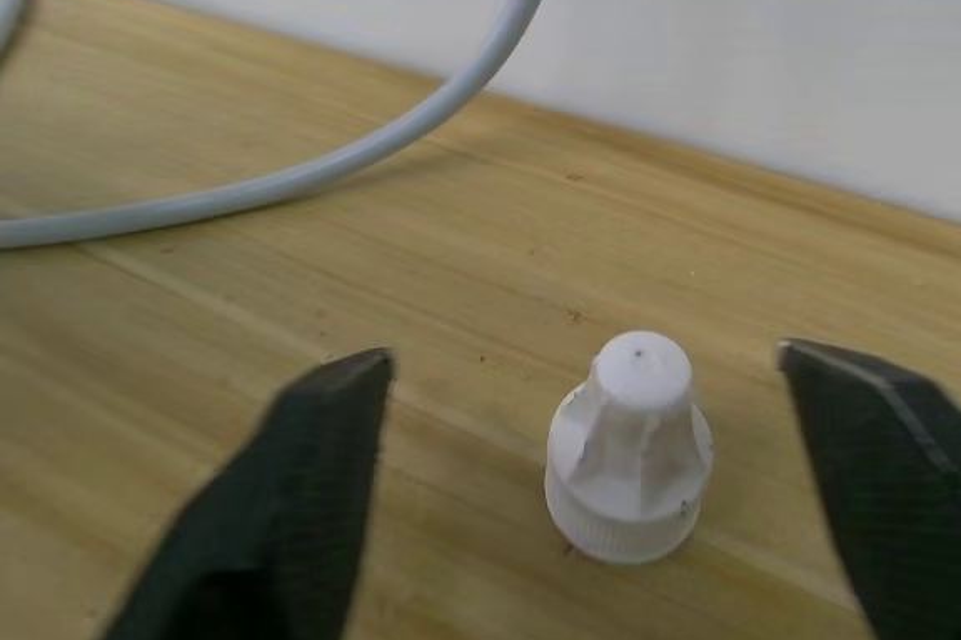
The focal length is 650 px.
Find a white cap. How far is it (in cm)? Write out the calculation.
Location: (628, 469)
Opposite edges: (549, 447), (711, 447)
Size in pixels = 711 - 549 = 162 px
Physical size: about 2.5 cm
Depth = focal length * physical size / size in pixels = 650 * 2.5 / 162 = 10.0 cm
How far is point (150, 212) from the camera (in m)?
0.159
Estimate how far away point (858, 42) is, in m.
0.154
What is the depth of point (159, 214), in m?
0.159
